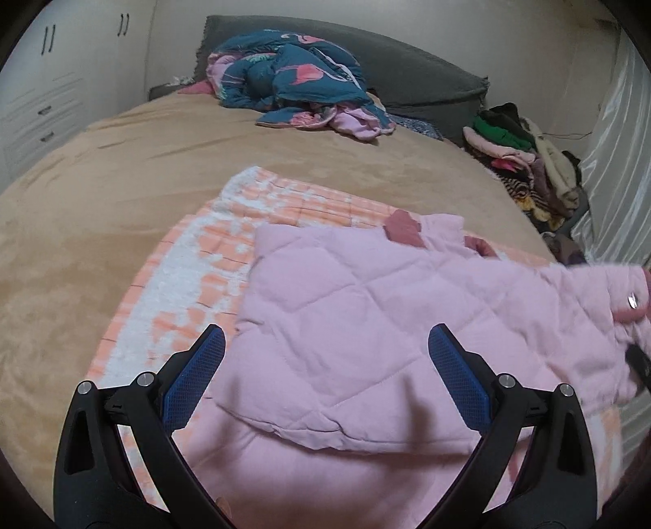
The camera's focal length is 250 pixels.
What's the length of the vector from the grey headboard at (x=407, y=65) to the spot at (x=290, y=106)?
Roughly 45.4 in.
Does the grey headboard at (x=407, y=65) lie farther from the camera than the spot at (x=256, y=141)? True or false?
True.
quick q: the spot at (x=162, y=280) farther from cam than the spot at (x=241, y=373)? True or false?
True.
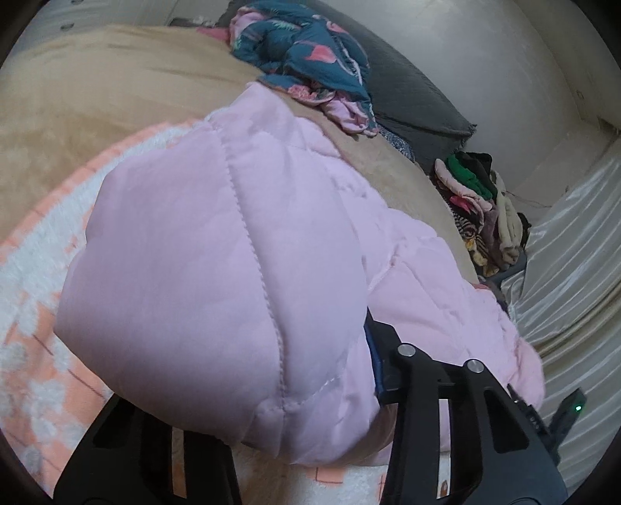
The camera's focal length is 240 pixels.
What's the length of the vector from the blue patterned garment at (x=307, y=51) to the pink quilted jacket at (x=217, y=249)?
Roughly 38.2 in.
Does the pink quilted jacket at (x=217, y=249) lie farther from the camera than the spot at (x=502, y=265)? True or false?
False.
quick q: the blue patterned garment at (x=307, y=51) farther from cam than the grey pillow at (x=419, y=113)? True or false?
False.
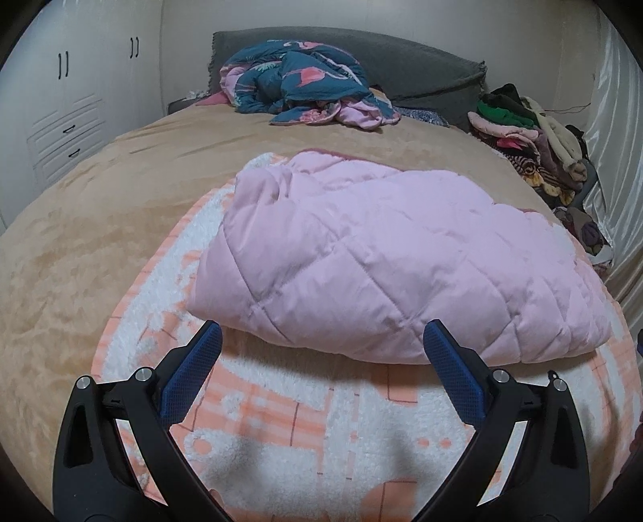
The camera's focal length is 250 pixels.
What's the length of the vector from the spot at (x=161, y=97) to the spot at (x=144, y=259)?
Roughly 103.1 in.
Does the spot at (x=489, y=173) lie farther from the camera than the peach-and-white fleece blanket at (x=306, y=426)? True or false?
True.
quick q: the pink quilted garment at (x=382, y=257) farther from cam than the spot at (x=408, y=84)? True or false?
False.
